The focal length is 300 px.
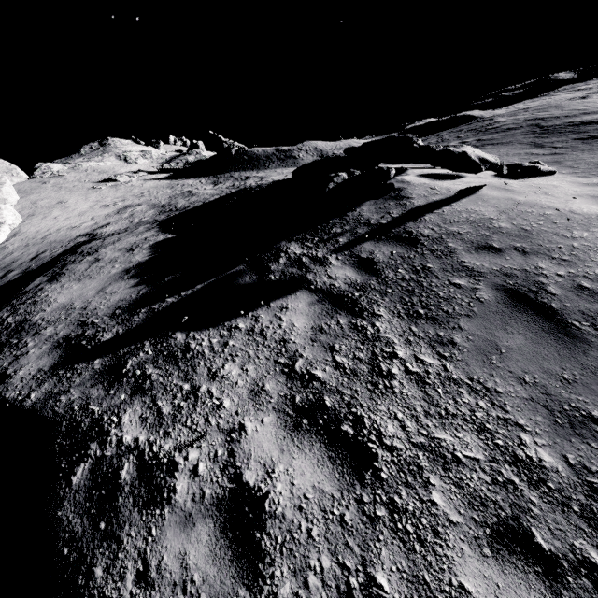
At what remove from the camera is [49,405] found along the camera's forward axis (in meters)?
3.38

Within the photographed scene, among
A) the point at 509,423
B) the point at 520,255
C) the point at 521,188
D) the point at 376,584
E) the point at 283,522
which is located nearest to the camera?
the point at 376,584

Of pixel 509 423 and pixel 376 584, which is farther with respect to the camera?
pixel 509 423

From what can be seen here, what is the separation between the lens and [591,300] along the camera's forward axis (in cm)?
379

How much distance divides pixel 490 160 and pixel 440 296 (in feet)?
9.83

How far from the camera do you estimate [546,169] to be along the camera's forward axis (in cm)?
773

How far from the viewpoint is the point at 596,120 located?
13.0m

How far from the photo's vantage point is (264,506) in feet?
7.86

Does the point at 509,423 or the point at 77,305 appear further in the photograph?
the point at 77,305

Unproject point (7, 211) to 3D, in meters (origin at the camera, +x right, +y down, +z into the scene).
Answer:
(-21.64, -6.47, 22.16)

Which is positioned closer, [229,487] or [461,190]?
[229,487]

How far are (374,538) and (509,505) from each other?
1.11 m

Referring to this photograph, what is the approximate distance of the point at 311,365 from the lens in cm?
356

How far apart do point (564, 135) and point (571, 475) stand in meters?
14.4

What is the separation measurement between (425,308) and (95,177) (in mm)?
46291

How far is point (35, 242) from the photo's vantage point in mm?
18531

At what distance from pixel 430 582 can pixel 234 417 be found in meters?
1.98

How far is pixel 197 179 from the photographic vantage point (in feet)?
115

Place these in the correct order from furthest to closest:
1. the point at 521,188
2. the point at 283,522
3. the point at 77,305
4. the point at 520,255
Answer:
1. the point at 521,188
2. the point at 77,305
3. the point at 520,255
4. the point at 283,522

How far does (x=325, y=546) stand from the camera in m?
2.18

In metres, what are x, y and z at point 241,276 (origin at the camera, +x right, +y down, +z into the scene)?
(-1.02, -0.41, 5.30)

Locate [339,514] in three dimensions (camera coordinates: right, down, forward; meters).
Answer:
(0.32, 1.68, 2.33)

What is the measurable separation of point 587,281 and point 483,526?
3.65 meters
